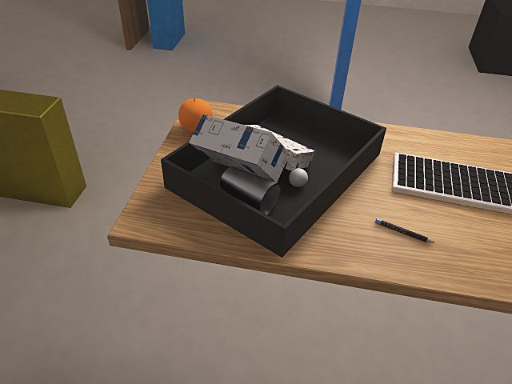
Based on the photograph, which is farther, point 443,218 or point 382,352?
point 382,352

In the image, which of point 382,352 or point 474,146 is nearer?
point 474,146

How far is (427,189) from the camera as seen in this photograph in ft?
3.06

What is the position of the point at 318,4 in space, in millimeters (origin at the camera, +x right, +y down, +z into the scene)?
(566, -1712, 4073)

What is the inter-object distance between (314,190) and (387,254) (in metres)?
0.20

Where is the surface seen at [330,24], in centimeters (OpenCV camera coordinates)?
(61.7, -139.8, 372.4)

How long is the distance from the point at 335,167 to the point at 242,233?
29.0 centimetres

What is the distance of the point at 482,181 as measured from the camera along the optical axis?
96.0cm

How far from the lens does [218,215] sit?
0.86 meters

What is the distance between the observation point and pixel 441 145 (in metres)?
1.08

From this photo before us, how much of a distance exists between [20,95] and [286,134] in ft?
4.13

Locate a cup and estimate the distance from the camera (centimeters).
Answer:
(251,189), 84.2 centimeters

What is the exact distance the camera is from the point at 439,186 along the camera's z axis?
94.4 cm

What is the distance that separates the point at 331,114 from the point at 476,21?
11.721ft

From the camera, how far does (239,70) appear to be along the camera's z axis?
305.6 centimetres

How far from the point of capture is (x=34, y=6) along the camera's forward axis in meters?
3.81

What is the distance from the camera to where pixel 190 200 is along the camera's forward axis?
35.34 inches

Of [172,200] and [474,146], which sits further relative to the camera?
[474,146]

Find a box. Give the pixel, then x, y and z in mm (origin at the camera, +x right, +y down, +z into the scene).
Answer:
(240, 146), at (-29, -83, 817)
